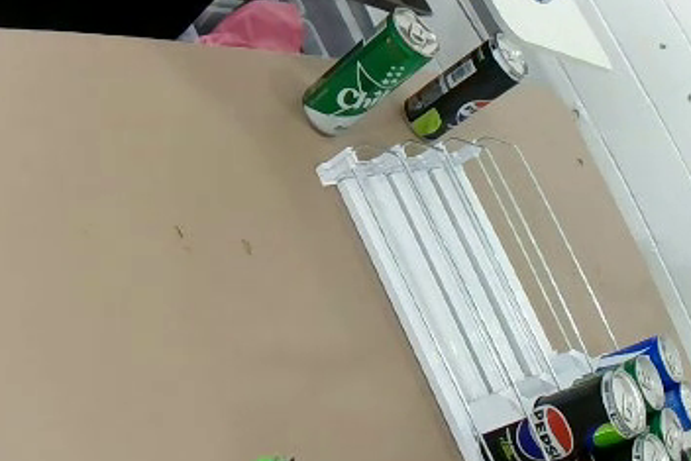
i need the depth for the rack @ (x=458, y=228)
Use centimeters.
72.9
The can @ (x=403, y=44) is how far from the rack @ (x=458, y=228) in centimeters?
23.1
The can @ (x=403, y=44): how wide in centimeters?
4.7
